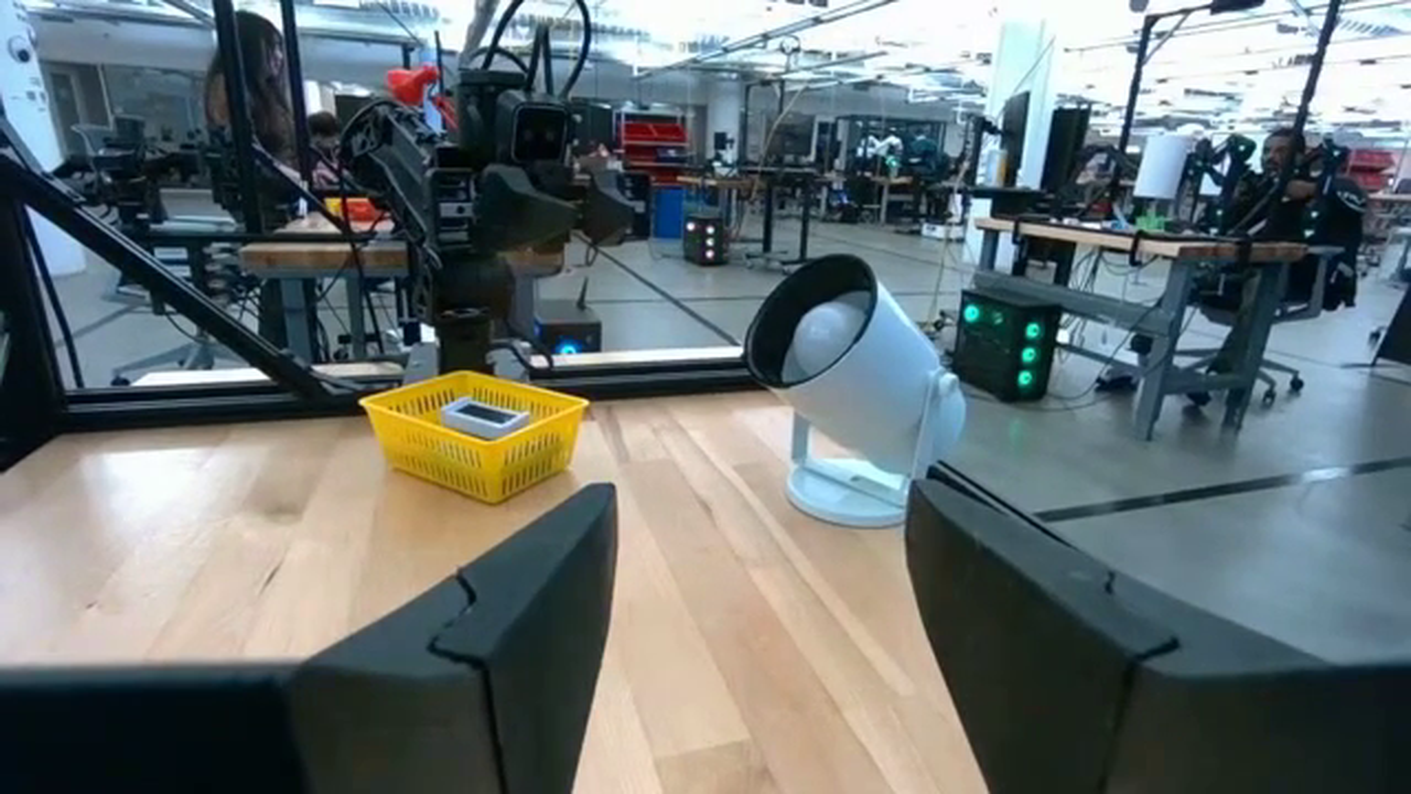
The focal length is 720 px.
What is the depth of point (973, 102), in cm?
538.0
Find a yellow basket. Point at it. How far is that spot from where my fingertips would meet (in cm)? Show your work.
Where the fingertips would meet: at (772, 514), depth ~ 10.9 cm
Yellow basket: at (488, 470), depth ~ 52.3 cm
Forward = object depth - fingertip depth = 52.3 - 10.9 = 41.4 cm
Right of the fingertips ~ -16.7 cm
Down from the fingertips ~ 3.9 cm
Straight-line distance = sqrt(forward**2 + right**2 + down**2) = sqrt(41.4**2 + (-16.7)**2 + 3.9**2) = 44.8 cm
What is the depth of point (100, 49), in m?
4.009
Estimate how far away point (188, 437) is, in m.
0.642
